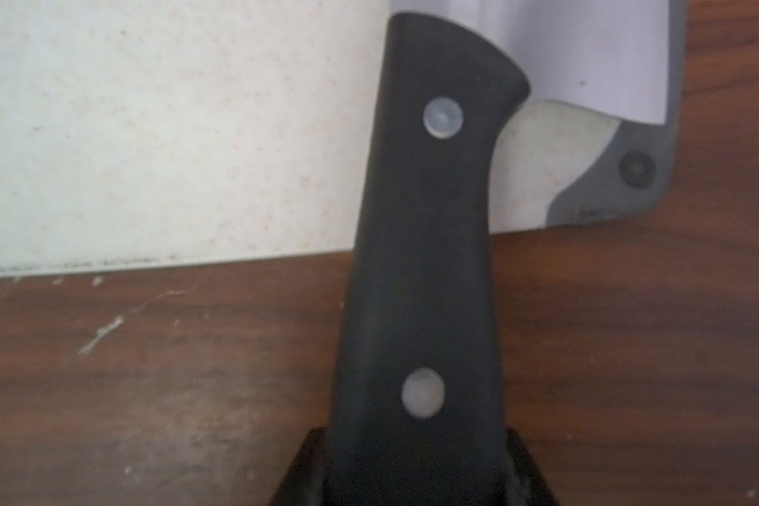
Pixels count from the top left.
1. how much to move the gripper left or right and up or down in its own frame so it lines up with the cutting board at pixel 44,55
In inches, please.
3.3 in to the left, 2.9 in up.
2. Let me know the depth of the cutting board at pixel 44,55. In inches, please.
Around 3.9 in.
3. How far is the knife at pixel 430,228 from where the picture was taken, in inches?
Around 3.1 in.
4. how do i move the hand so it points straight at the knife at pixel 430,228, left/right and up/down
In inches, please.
0.3 in to the right, 1.9 in up.
